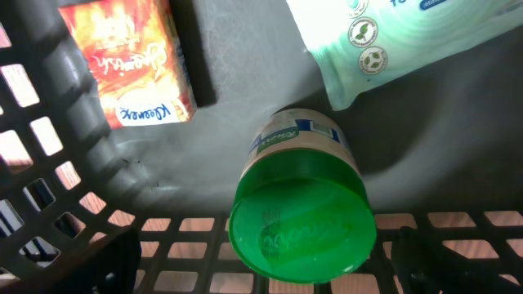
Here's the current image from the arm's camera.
Operator: To drag the green plastic lid at (302, 228) across to the pale green pouch at (373, 39), does it go up or down in the image?
Robot: up
Operator: Looking at the picture, is the green plastic lid at (302, 228) down or up from the red packet at (122, 29)? Just say which.
Robot: down
Operator: For the pale green pouch at (373, 39) to end up at the red packet at (122, 29), does it shift right or left?
Robot: left
Operator: In the wrist camera image, does the green plastic lid at (302, 228) need to be moved right or left to be at the red packet at (122, 29)?
Robot: left
